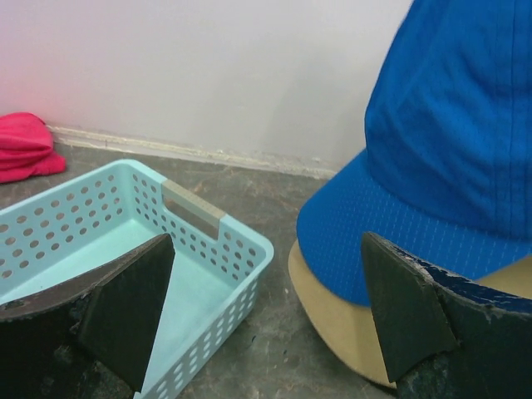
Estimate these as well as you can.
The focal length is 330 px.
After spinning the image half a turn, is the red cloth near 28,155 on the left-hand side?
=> No.
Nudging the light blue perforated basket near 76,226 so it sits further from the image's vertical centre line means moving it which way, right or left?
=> Left.
